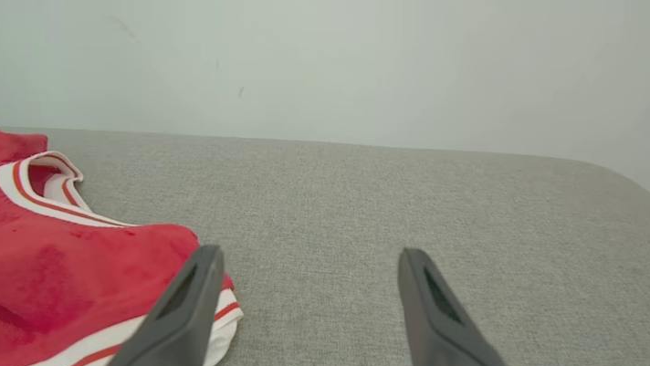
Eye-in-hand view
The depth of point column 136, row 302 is 0.197 m.
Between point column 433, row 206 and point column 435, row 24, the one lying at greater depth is point column 435, row 24.
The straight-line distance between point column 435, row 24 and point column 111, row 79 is 0.460 m.
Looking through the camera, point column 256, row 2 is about 0.600 m away.
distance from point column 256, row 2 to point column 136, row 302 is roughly 0.497 m
